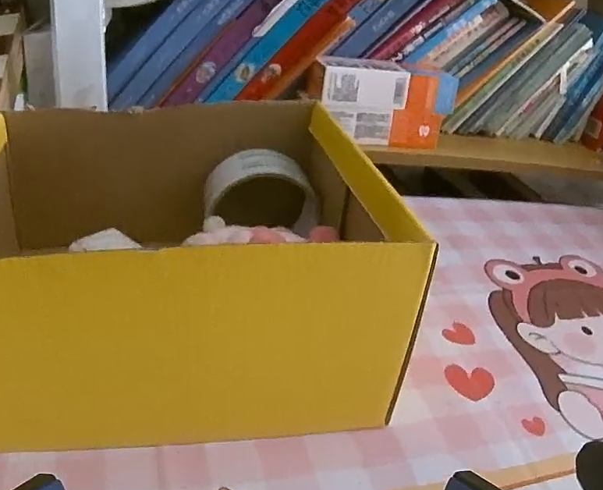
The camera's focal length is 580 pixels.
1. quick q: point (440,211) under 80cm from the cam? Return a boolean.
True
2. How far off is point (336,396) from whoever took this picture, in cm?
29cm from the camera.
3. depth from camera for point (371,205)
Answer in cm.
About 32cm.
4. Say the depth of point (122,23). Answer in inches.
It's about 21in away.
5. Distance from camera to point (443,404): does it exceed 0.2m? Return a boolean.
True
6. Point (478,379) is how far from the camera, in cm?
About 35cm.
